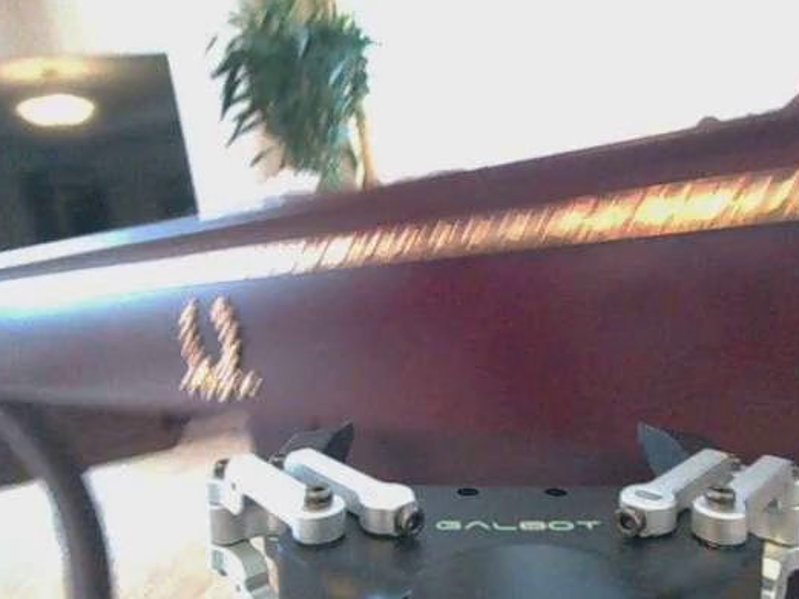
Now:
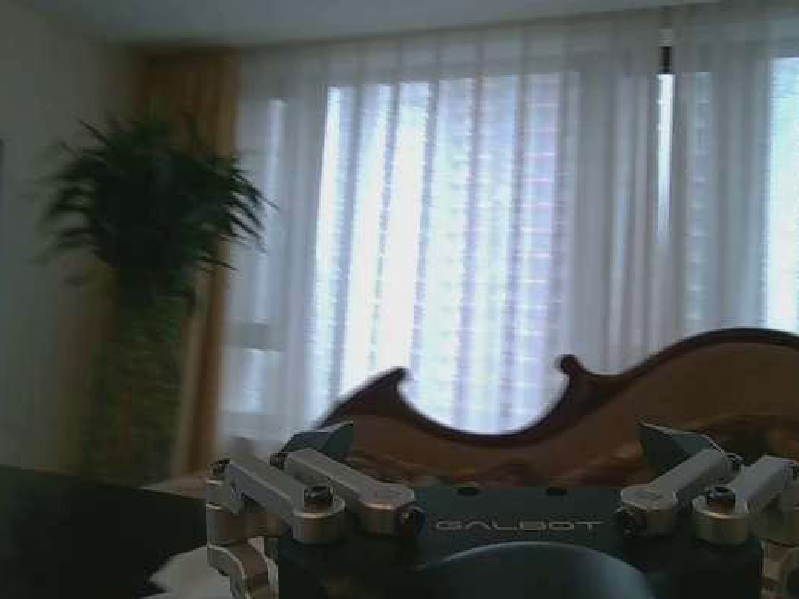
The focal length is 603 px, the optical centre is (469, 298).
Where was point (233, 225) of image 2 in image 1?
[365, 80]
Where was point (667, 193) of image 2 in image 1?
out of view
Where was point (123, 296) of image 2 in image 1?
[296, 163]
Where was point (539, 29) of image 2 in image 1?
out of view
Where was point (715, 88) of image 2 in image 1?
out of view
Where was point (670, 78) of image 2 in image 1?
out of view
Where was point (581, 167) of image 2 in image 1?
out of view
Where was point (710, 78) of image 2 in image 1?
out of view
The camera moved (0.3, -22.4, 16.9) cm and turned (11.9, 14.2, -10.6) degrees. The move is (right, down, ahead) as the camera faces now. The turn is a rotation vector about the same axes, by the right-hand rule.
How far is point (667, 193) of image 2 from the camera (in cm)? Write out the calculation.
In image 1: out of view, so can't triangulate
Depth ≈ 235.4 cm
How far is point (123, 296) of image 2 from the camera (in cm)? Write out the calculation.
In image 1: (296, 163)
Lens distortion: small
With the camera's turn undone = (296, 163) rotated by (-11.9, -14.2, 10.6) degrees = (147, 237)
Parallax in y = 237 - 296 = -59 px
Pixels from centre = 237 - 298 = -61 px
Depth = (focal length · move down - pixels from centre · move ahead) / parallax = (603 · (-22.4) - (-61) · 16.9) / (-59) = (-13507.2 - (-1030.9)) / (-59) = -12476.3 / (-59) = 211.5 cm
